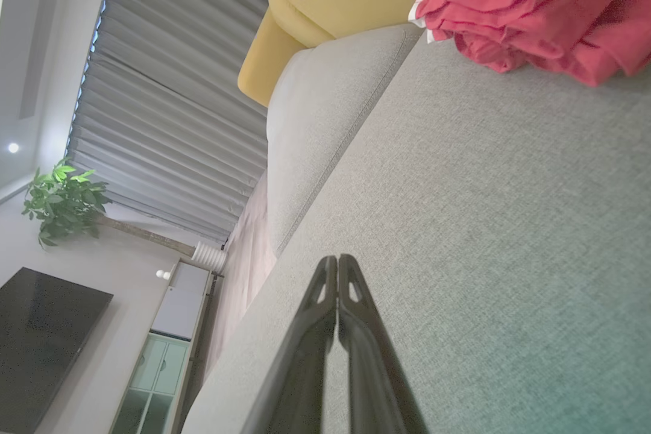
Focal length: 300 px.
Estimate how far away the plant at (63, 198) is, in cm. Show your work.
True span: about 72.7 cm
Edges: (56, 164), (72, 235)
Apparent span = sqrt((72 - 56)^2 + (235 - 164)^2) = 73 px
Distance = focal length * true span / apparent span = 300 * 72.7 / 73 = 298.8 cm
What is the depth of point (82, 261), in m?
2.750
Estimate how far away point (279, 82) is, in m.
2.108
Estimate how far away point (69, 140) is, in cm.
318.2
